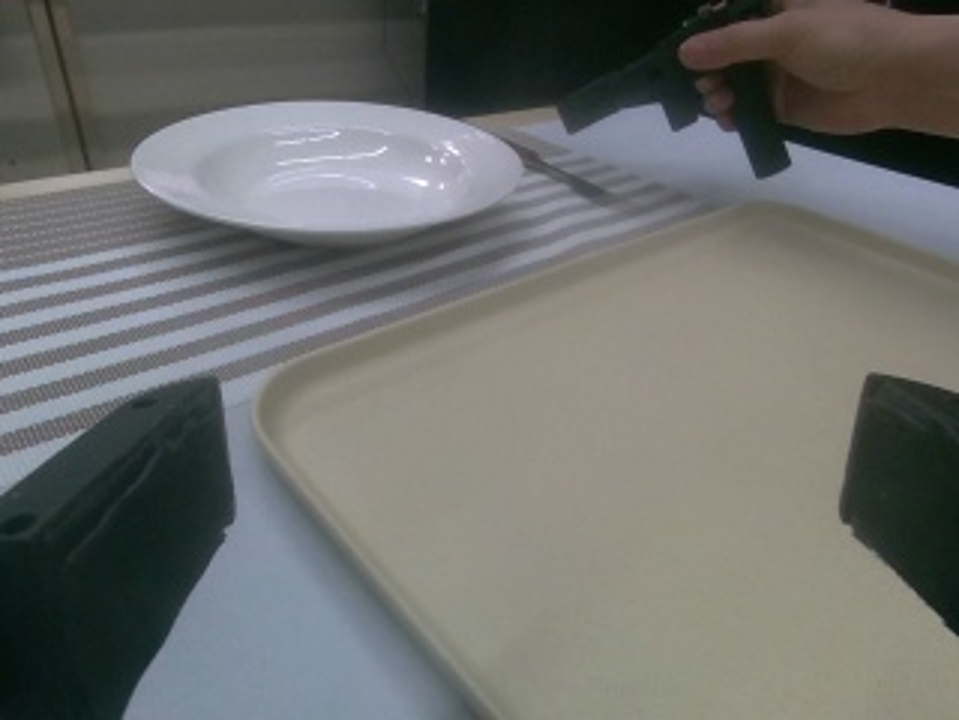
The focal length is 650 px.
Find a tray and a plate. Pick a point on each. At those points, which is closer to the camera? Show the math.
Tray: pixel (561, 451), depth ~ 22.8 cm
Plate: pixel (325, 172), depth ~ 41.7 cm
Compare the depths: 22.8 < 41.7
Closer: tray
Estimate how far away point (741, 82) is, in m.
0.388
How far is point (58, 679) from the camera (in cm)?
6.0
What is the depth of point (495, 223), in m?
0.393
